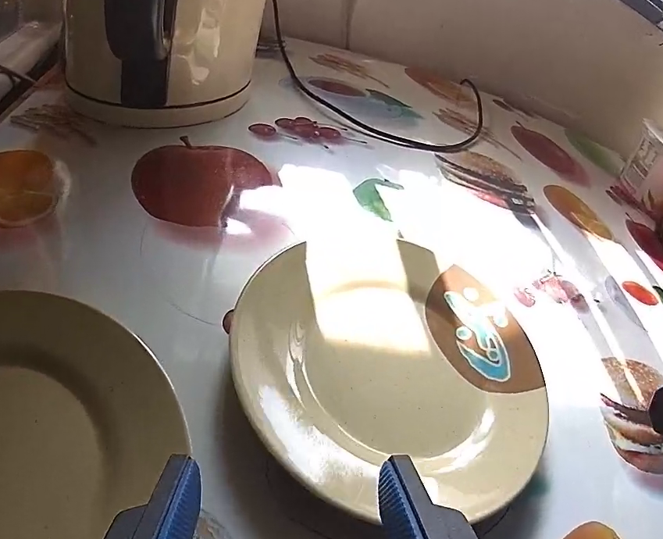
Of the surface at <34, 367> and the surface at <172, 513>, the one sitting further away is the surface at <34, 367>.
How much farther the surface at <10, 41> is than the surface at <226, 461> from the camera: 0.211 metres.
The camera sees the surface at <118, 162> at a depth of 0.264 metres.
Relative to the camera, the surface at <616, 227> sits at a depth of 0.412 metres.
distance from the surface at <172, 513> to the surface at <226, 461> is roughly 0.082 metres
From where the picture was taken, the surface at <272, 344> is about 0.191 metres away.
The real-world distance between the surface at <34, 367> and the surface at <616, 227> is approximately 0.478 metres.
